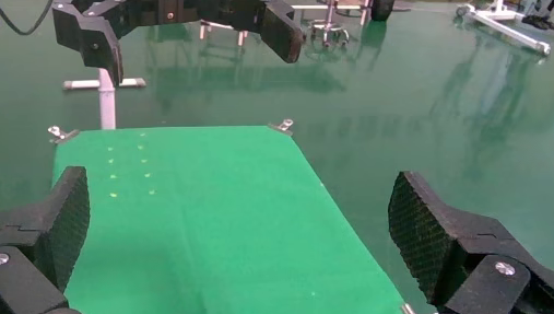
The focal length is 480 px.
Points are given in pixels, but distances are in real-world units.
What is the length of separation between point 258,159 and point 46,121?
5.307ft

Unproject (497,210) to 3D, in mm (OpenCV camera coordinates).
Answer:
(985, 242, 2298)

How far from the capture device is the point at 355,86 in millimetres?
3307

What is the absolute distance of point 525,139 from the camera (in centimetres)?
288.4

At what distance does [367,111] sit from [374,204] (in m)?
0.92

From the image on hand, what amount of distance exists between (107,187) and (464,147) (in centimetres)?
223.7

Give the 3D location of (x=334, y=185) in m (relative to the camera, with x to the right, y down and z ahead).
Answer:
(0.267, 0.135, 2.331)

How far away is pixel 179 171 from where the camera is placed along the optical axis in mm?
1065

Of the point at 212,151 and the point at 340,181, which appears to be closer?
the point at 212,151

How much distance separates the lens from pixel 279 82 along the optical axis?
10.730 ft

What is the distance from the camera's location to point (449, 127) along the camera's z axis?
9.607ft

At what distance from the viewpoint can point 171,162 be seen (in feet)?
3.58

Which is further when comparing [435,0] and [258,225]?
[435,0]

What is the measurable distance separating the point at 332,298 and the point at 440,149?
2088 millimetres

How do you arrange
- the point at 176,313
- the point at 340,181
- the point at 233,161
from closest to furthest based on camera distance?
the point at 176,313, the point at 233,161, the point at 340,181

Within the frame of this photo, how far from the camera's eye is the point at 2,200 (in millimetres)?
1756

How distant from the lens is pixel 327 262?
863mm

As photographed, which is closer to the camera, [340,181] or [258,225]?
[258,225]

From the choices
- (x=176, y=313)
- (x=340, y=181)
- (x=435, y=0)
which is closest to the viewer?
(x=176, y=313)

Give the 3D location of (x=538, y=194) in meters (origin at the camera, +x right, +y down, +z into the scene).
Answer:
(1.228, 0.177, 2.441)

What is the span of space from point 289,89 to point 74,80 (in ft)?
4.47

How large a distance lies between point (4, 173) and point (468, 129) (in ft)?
8.12

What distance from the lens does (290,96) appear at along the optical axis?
10.200 ft
